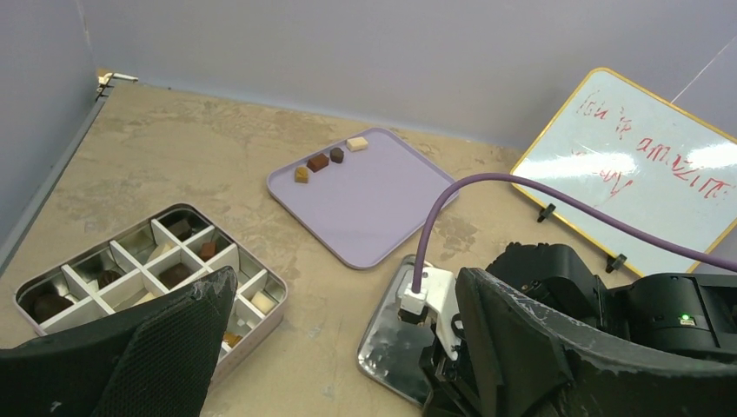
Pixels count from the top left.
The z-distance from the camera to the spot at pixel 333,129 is 73 cm.
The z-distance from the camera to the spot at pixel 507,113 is 83 cm.
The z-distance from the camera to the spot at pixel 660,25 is 72 cm.
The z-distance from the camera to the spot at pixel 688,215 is 65 cm.
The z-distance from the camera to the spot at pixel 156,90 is 65 cm.
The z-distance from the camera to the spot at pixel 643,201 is 67 cm.
